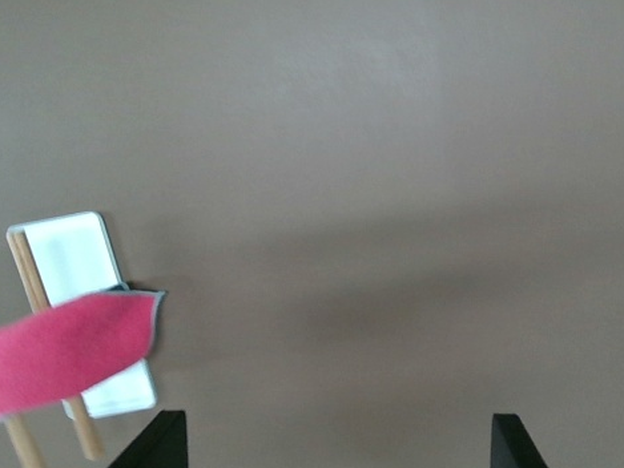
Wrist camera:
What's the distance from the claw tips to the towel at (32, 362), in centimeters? 42.7
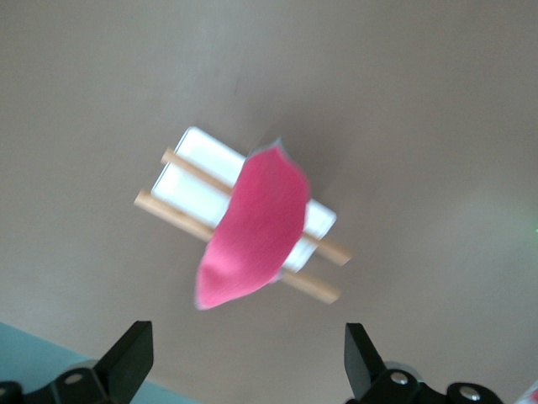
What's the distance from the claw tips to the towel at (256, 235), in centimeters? 14.8
